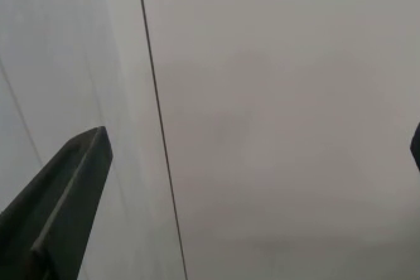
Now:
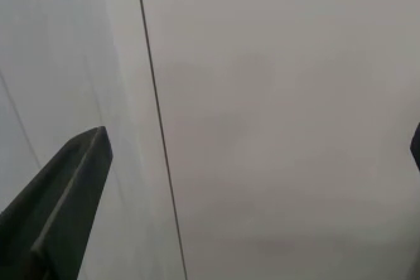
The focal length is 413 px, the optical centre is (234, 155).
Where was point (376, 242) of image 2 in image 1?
[376, 243]
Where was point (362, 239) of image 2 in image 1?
[362, 239]
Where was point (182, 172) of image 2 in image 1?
[182, 172]
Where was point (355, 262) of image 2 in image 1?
[355, 263]
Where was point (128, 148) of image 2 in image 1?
[128, 148]
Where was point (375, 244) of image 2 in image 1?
[375, 244]
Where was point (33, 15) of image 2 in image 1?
[35, 15]
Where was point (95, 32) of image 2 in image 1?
[95, 32]
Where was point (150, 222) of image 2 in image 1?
[150, 223]
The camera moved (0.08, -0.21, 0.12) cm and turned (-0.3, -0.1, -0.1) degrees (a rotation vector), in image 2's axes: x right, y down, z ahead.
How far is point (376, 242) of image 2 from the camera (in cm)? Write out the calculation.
Same point in image 1: (376, 243)
Lens distortion: small
Without the rotation = (376, 243) rotated by (0.3, 0.1, 0.1) degrees = (376, 241)
Disparity in y = 241 - 242 = -1 px, too small to triangulate
Estimated depth: about 62.5 cm
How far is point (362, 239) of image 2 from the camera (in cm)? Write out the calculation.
Same point in image 1: (362, 239)
Lens distortion: small
Without the rotation = (362, 239) rotated by (0.3, 0.1, 0.1) degrees = (363, 237)
Disparity in y = 237 - 239 = -2 px, too small to triangulate
Estimated depth: about 61.6 cm
